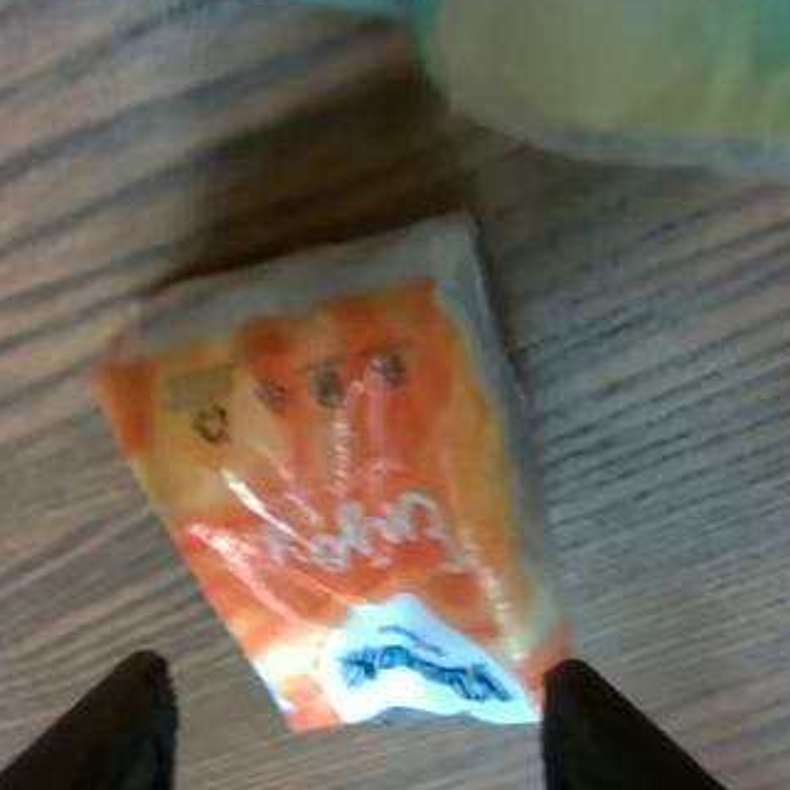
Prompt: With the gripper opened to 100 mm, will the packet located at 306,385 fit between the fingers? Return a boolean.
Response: true

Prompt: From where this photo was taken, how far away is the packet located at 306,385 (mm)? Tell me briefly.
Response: Roughly 95 mm.

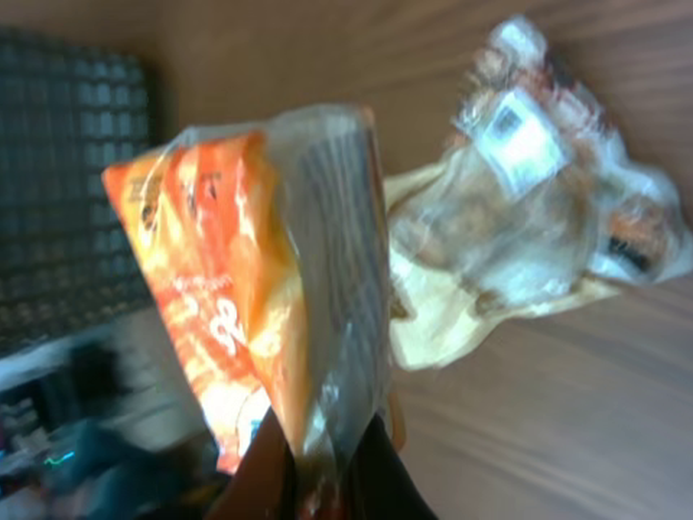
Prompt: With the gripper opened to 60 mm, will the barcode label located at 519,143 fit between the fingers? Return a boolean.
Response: true

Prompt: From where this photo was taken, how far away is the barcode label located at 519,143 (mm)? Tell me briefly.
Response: Roughly 248 mm.

